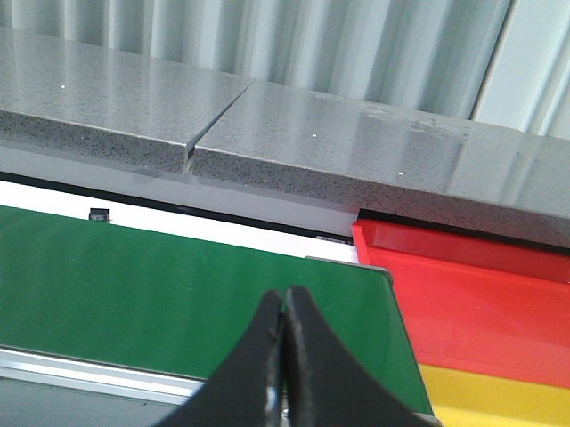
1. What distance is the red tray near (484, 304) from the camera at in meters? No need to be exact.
0.49
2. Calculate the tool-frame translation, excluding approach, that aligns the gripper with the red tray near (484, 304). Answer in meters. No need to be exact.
right: 0.22, down: 0.21
